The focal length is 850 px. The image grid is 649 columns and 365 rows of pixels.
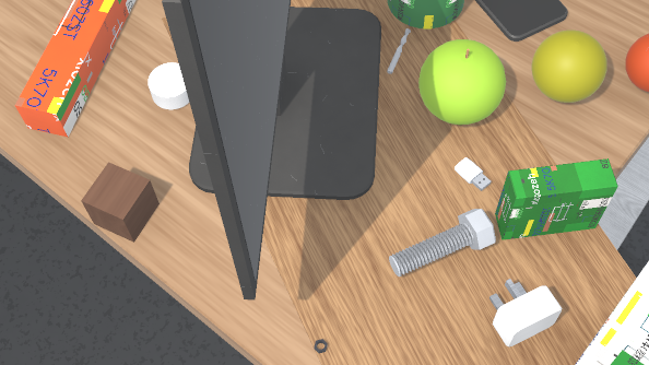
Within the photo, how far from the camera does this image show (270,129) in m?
0.64

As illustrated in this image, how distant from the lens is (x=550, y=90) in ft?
2.55

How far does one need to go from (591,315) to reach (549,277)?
4.5 centimetres

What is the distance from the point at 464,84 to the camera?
0.74 m

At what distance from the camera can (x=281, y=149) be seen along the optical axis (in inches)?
30.62

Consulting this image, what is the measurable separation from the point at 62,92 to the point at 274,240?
0.802 ft

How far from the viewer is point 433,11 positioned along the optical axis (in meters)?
0.83

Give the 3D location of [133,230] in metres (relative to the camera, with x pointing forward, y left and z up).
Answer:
(0.735, 0.166, -0.041)

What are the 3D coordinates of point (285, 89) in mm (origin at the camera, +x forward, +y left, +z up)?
(812, 37, 90)

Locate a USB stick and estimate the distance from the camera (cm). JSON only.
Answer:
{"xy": [472, 174], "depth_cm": 75.9}

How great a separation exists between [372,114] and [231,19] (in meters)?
0.36

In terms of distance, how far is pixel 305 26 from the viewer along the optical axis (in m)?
0.85

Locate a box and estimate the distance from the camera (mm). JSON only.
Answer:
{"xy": [555, 199], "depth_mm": 682}

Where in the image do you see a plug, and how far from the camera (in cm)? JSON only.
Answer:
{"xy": [523, 313], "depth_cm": 66.1}

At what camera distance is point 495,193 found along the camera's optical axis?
2.493 ft

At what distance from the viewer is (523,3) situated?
0.86 m
